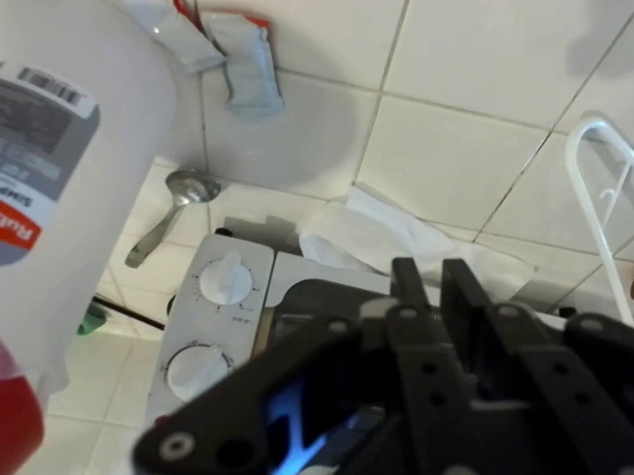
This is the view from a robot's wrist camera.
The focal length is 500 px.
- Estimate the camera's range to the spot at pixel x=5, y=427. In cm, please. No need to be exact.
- ~19 cm
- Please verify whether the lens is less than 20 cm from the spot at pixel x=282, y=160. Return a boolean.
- false
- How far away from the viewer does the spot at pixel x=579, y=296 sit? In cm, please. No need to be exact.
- ~44 cm
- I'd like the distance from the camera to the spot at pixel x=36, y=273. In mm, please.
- ~206 mm
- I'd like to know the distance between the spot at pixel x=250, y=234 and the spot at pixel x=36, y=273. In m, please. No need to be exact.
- ~0.24 m
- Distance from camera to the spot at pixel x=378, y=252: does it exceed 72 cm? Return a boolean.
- false
